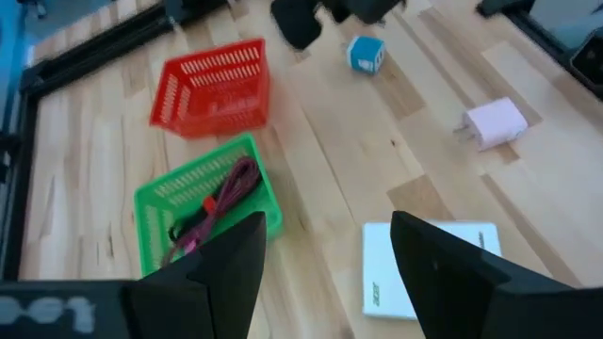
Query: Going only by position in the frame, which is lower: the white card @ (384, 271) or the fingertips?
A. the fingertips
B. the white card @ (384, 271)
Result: B.
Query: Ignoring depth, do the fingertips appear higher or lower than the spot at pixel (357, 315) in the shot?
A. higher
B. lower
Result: A.
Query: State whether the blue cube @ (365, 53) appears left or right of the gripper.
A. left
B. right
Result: B.
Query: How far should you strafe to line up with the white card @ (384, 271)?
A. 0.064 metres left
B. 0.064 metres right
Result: B.
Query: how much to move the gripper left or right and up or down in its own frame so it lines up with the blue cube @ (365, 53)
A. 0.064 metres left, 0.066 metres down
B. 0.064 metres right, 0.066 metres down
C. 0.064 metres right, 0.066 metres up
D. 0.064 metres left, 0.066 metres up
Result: C.
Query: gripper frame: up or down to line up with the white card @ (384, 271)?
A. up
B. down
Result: B.
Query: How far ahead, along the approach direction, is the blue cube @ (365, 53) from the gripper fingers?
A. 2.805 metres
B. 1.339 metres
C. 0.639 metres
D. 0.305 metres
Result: D.
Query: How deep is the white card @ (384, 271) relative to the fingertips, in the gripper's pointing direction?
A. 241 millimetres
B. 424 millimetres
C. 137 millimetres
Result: C.
